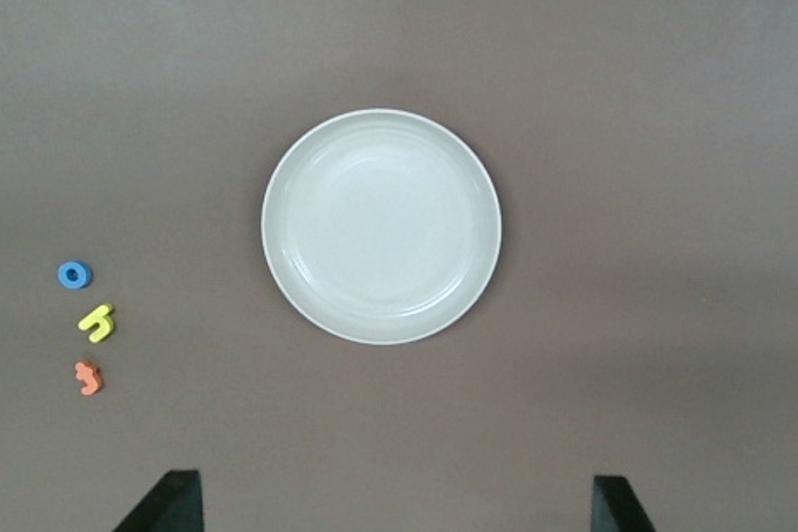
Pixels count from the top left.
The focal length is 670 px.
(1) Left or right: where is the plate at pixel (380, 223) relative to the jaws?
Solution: left
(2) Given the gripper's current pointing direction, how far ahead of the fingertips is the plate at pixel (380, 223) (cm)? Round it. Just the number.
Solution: 41
